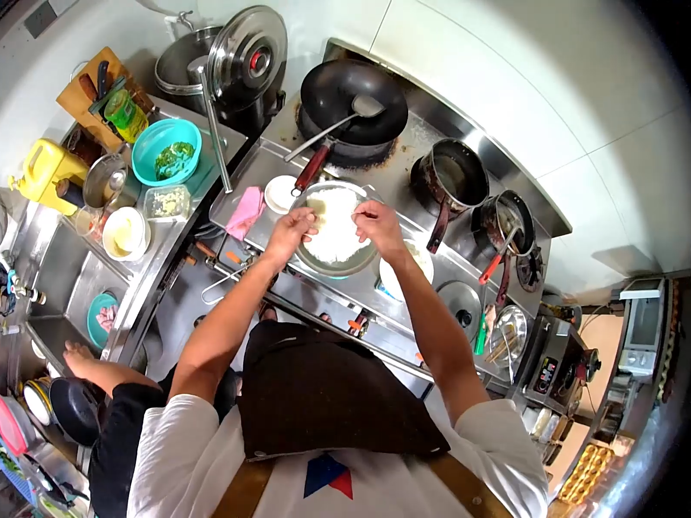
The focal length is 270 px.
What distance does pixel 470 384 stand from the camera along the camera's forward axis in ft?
1.14

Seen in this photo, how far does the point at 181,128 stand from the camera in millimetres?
628

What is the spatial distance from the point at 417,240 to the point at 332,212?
1.049ft

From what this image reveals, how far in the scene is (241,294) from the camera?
42.0 centimetres

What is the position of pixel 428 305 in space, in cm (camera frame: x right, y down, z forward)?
(14.4, 7.9, 43.5)

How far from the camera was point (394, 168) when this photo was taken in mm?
815

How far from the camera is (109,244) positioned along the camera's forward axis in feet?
1.75

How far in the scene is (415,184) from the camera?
83.1 centimetres

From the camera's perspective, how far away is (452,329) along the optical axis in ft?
1.32

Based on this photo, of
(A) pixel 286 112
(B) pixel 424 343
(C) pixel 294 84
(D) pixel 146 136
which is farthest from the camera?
(C) pixel 294 84

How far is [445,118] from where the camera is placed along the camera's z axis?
0.88 meters

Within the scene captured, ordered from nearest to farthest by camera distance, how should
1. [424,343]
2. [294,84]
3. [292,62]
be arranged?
[424,343], [292,62], [294,84]

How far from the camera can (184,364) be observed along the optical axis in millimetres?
319

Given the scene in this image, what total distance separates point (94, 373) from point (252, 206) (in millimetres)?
619

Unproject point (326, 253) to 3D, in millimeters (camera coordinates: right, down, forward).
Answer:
(-50, -13, 693)

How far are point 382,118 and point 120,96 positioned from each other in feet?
2.59

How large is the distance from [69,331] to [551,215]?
9.971ft

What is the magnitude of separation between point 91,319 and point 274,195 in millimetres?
908

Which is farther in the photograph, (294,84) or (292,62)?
(294,84)

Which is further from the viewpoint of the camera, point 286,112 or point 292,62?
point 292,62

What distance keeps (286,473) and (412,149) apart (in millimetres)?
920

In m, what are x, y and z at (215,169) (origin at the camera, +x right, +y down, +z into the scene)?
(-0.370, -0.263, 0.674)

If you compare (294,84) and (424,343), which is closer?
(424,343)
